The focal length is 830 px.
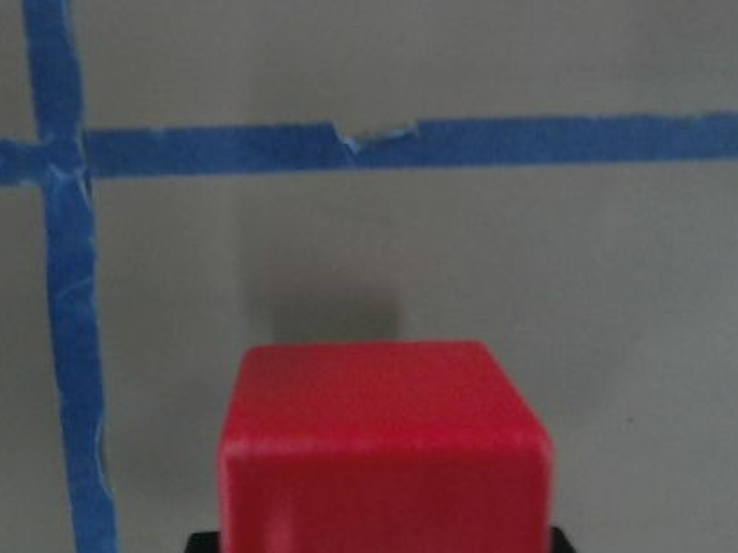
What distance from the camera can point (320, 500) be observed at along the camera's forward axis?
0.124 metres

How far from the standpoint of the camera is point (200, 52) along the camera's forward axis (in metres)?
0.159

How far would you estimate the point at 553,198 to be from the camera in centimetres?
17.4

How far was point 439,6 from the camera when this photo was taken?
0.161 m

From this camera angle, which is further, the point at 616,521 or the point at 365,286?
the point at 616,521

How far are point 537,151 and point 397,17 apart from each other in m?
0.039

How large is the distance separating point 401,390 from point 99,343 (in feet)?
0.231

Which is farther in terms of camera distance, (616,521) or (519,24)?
(616,521)

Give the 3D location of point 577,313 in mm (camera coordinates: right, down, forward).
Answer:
(44, 8, 182)

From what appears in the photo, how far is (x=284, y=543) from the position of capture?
12.5 centimetres

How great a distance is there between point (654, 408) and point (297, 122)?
0.333ft

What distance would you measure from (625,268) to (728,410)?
4.3 centimetres

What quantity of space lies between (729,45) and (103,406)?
14.8 centimetres

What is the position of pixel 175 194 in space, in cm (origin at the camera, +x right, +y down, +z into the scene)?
(-3.9, -1.7, 16.6)

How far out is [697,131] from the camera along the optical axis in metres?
0.173

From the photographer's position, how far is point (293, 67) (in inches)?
6.36

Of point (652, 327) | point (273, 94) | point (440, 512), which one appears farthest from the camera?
point (652, 327)

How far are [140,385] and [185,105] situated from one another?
61mm

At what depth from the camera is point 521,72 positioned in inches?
6.55

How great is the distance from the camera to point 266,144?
0.542 ft

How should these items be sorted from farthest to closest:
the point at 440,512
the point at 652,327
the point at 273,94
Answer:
the point at 652,327
the point at 273,94
the point at 440,512

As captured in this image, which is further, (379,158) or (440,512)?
(379,158)

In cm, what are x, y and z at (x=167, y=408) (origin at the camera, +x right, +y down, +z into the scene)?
(-4.4, 2.9, 17.9)
